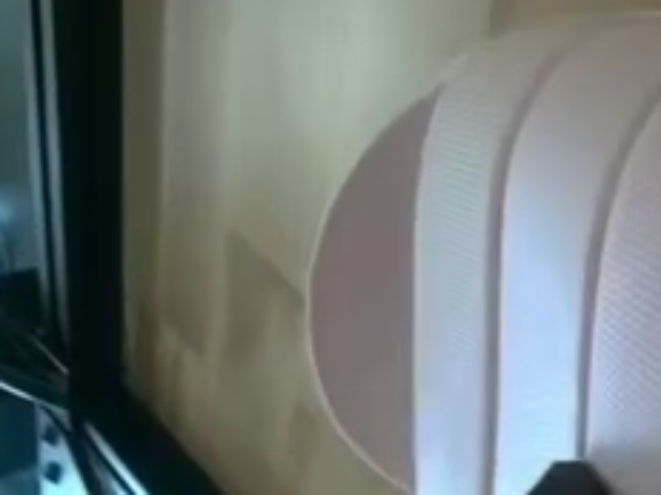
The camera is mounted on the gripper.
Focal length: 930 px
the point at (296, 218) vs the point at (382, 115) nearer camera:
point at (382, 115)
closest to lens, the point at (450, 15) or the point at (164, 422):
point at (450, 15)
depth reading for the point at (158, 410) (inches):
14
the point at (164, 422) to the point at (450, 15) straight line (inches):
9
